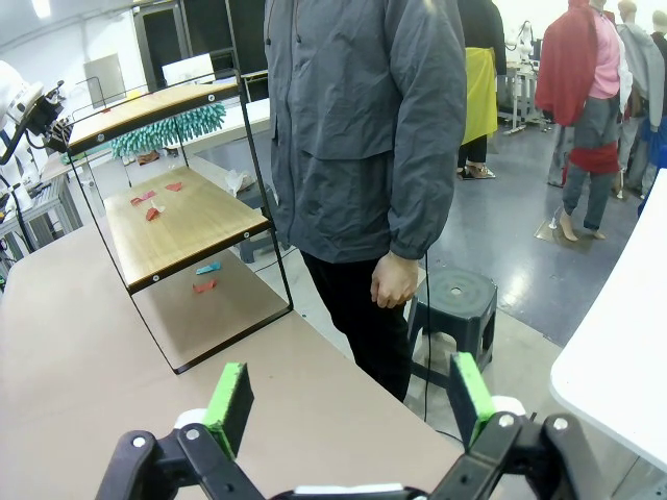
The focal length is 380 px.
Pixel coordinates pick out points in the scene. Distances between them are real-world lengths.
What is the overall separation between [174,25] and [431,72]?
21.290 feet

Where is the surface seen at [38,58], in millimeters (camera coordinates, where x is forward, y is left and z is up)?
(3692, 4395, 3015)

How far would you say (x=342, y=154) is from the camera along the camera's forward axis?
1.962ft

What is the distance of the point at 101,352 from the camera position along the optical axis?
1.770 ft

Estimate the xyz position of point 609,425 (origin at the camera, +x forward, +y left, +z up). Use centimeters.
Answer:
(32.6, -32.5, -19.3)

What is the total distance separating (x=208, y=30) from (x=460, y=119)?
6.66 meters

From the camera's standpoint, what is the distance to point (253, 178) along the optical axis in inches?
93.97

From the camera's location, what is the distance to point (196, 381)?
0.48m

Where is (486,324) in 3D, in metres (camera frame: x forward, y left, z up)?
(1.327, -0.577, -0.238)

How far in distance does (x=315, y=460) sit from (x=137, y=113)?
1.391 feet

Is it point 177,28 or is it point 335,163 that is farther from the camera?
point 177,28

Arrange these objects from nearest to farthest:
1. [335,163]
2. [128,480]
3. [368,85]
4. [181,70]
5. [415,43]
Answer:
[128,480] → [415,43] → [368,85] → [335,163] → [181,70]

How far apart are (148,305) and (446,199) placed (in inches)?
21.67

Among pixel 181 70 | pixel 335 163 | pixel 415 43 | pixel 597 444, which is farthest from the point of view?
pixel 181 70

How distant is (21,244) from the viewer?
6.827 feet

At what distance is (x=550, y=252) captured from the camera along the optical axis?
197.9 cm

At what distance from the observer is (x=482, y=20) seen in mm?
2260

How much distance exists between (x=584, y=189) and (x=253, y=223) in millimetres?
2914

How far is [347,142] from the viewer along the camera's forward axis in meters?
0.59

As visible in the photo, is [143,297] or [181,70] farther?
[181,70]

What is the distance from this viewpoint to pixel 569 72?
1.54 meters

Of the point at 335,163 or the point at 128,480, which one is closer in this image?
the point at 128,480

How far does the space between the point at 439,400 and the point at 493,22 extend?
105.87 inches
